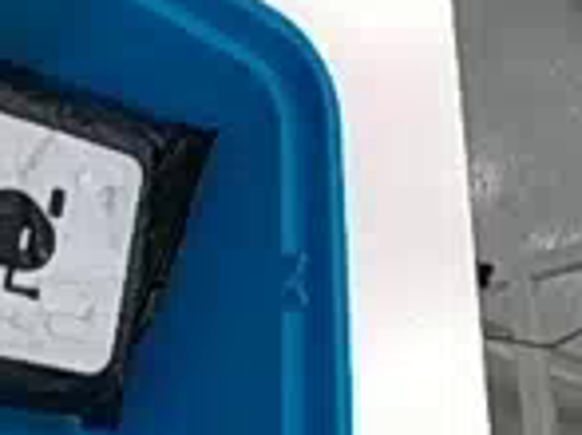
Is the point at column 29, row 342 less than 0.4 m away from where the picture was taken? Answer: Yep.
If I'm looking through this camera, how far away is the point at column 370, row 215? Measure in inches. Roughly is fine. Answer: Approx. 15 in.
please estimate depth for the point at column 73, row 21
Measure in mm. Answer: Approx. 207 mm.
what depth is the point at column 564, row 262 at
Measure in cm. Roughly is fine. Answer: Approx. 120 cm.
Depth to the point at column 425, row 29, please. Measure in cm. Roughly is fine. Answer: Approx. 45 cm.
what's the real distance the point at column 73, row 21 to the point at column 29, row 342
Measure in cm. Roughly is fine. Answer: Approx. 8 cm.
